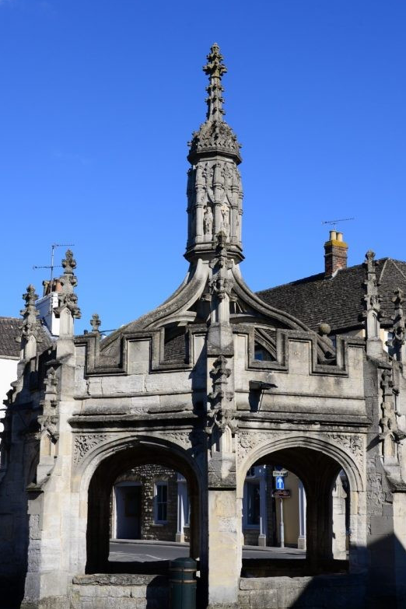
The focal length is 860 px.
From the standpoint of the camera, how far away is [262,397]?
13.5 m

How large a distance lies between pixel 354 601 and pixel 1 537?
6486 mm

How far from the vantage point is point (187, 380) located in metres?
13.6

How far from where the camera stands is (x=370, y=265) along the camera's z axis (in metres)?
15.7

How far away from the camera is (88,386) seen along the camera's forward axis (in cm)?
1424

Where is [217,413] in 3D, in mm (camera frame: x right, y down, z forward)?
(215, 1629, 12813)

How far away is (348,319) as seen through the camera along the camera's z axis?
34.7m

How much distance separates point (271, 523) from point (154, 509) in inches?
329

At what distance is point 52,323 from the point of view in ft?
132

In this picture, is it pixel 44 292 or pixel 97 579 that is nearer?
pixel 97 579

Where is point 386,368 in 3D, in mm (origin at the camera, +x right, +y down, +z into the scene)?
(3069, 1069, 14299)

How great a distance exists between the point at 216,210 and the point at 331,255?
79.4 feet

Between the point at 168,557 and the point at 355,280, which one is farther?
the point at 355,280

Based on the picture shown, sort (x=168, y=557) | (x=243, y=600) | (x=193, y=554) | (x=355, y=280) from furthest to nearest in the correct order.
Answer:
(x=355, y=280) → (x=168, y=557) → (x=193, y=554) → (x=243, y=600)

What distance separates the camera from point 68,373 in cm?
1430

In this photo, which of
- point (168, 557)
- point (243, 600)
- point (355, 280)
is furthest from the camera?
point (355, 280)

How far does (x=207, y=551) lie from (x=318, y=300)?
2610cm

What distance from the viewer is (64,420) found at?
46.1 feet

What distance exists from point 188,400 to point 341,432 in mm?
2597

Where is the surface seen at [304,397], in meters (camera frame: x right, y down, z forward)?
(1.65, 1.52, 13.88)

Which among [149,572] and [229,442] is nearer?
[229,442]

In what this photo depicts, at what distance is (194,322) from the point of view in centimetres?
1608

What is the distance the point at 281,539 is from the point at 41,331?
14313 millimetres
